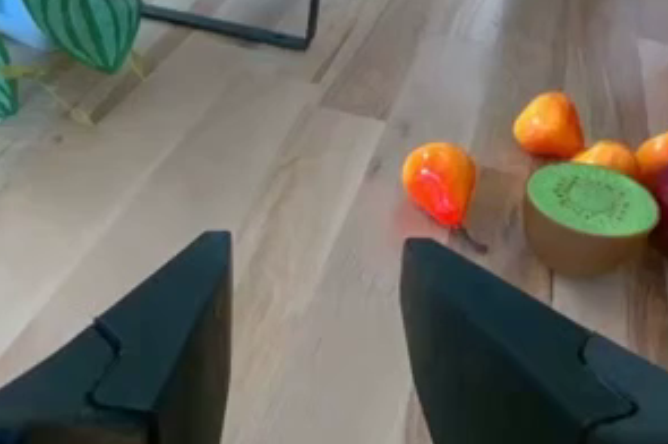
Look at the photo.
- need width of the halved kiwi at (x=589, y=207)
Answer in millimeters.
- Side to side, the width of the halved kiwi at (x=589, y=207) is about 49 millimeters.
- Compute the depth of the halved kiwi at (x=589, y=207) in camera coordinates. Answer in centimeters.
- The distance between the lens and the halved kiwi at (x=589, y=207) is 28.5 centimeters.
